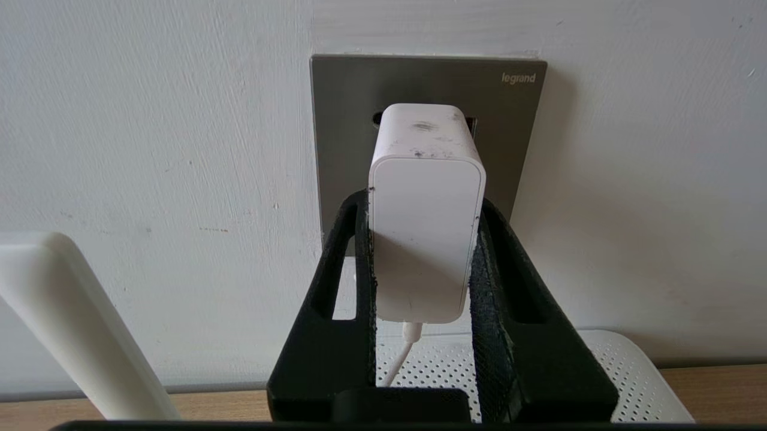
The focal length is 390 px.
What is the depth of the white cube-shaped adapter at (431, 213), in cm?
10.5
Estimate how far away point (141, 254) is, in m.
0.193
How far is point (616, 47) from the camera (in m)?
0.150
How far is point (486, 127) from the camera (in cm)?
15.7
